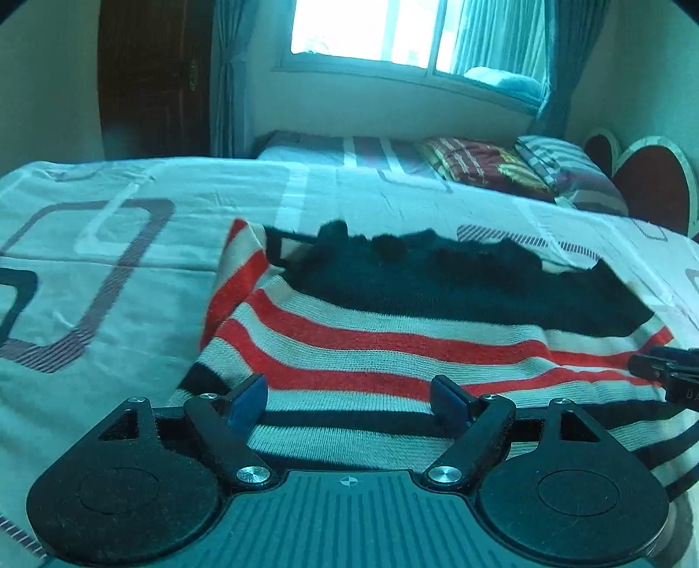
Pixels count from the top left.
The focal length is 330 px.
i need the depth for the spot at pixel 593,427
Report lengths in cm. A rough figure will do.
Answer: It's about 7 centimetres away.
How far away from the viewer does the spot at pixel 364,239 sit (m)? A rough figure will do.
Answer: 0.28 metres or so.
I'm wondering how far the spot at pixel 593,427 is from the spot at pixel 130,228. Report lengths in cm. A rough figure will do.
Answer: It's about 38 centimetres.
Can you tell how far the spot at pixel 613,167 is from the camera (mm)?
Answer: It's roughly 1336 millimetres from the lens.
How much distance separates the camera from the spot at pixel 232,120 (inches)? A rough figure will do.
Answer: Its depth is about 57 inches.
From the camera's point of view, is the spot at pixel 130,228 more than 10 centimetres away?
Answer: yep
